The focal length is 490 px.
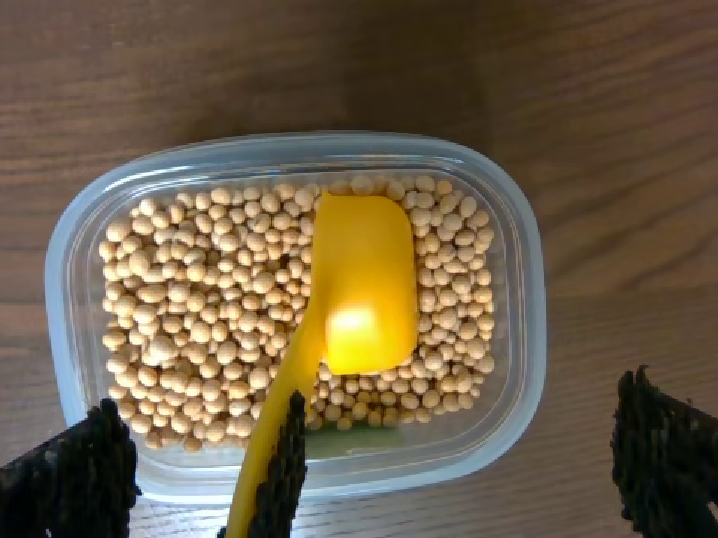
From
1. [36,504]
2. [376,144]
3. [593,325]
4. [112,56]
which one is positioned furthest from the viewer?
[593,325]

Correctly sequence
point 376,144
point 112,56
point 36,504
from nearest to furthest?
point 36,504 → point 376,144 → point 112,56

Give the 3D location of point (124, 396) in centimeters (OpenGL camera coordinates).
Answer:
(-8.0, -4.4, -16.5)

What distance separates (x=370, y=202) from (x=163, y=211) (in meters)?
0.069

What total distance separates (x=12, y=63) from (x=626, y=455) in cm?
26.4

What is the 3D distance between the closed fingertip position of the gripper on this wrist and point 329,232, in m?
0.079

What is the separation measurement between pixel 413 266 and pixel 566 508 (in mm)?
172

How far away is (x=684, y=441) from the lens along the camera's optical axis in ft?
0.252

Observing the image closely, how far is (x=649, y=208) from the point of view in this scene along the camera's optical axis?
23.2 cm

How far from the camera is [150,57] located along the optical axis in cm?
21.2

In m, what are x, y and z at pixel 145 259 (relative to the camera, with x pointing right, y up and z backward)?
(-0.070, 0.003, -0.160)

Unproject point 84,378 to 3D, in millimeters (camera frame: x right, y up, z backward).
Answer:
(-90, -36, -158)

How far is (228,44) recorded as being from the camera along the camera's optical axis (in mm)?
213

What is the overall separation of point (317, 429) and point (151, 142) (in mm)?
144

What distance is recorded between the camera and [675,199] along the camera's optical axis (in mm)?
233

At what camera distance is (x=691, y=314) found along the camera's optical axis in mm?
239

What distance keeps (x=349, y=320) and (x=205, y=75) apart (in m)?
0.136

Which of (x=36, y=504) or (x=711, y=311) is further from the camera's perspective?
(x=711, y=311)

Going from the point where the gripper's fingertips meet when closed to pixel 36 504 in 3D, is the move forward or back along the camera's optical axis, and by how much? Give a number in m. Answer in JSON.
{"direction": "back", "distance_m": 0.022}

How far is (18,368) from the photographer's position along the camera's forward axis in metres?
0.223

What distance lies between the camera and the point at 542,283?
161 mm

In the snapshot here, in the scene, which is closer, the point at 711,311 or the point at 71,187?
the point at 71,187

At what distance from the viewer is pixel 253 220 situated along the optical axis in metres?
0.169

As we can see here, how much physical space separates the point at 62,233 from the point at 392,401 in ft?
0.404

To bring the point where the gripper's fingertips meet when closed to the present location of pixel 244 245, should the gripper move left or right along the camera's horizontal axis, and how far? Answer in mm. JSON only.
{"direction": "left", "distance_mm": 40}

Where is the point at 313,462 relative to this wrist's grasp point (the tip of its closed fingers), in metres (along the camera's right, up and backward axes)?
(-0.016, -0.033, -0.075)

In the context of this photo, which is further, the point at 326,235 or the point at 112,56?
the point at 112,56
